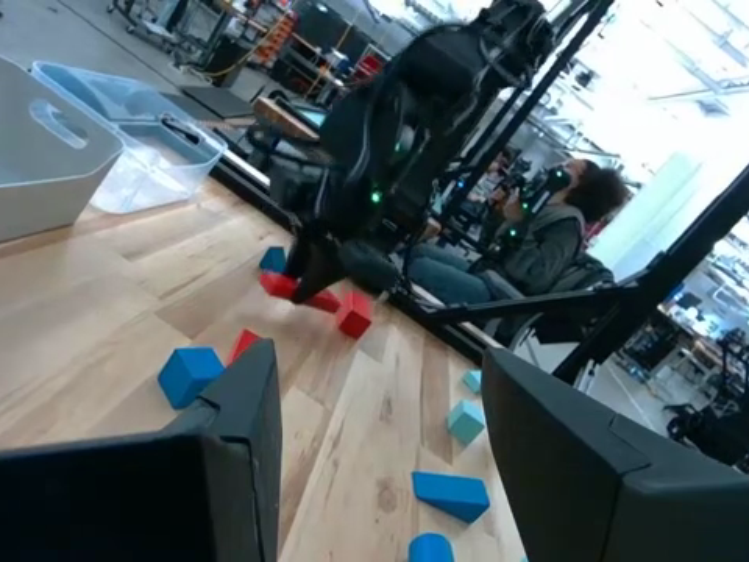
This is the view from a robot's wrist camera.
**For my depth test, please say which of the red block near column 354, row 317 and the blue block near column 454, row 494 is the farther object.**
The red block.

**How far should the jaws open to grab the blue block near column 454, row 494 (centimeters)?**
3.4 centimeters.

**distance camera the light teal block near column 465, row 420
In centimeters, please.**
54.6 centimeters.

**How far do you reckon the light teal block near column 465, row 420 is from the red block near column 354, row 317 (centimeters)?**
16.9 centimeters.

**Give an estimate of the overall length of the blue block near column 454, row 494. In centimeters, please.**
6.7 centimeters.

